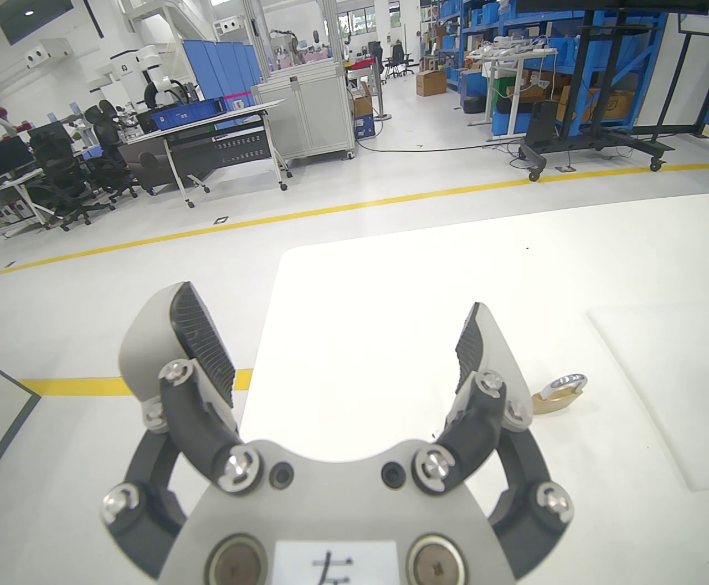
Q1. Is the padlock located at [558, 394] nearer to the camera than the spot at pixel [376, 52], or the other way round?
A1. the padlock located at [558, 394]

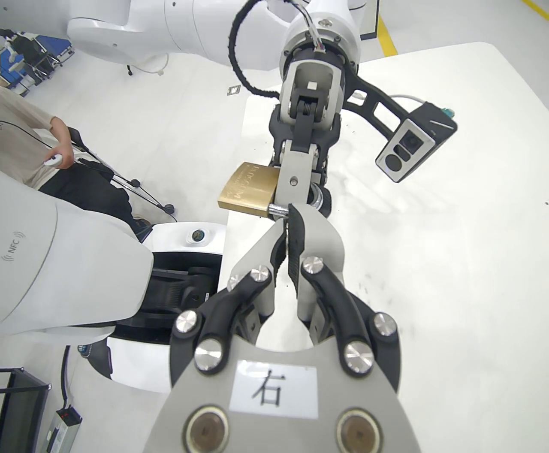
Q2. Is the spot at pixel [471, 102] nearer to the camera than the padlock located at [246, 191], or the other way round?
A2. the padlock located at [246, 191]

